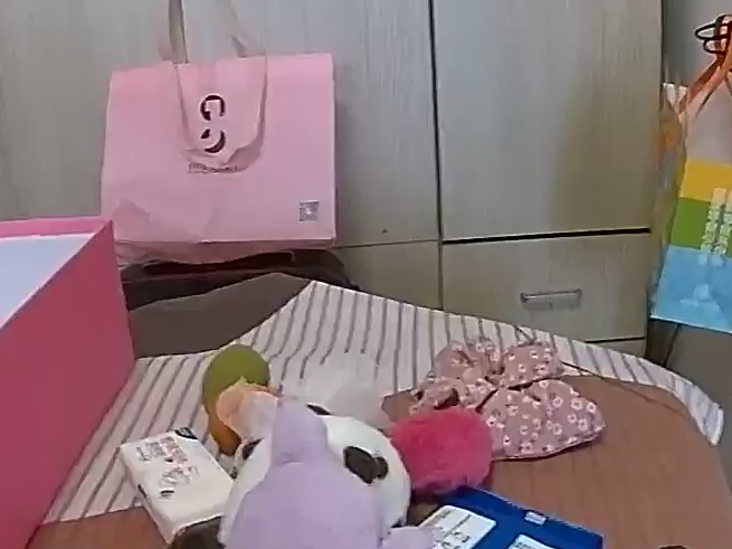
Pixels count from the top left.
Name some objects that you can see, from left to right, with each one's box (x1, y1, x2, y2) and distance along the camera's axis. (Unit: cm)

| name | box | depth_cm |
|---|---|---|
| small white box | [120, 429, 232, 542] | 41.2 |
| green plush toy | [201, 343, 272, 455] | 49.8 |
| panda plush toy | [219, 394, 411, 545] | 34.9 |
| bright pink fluffy toy | [388, 407, 493, 495] | 40.4 |
| pink polka dot scrunchie | [413, 339, 605, 460] | 46.7 |

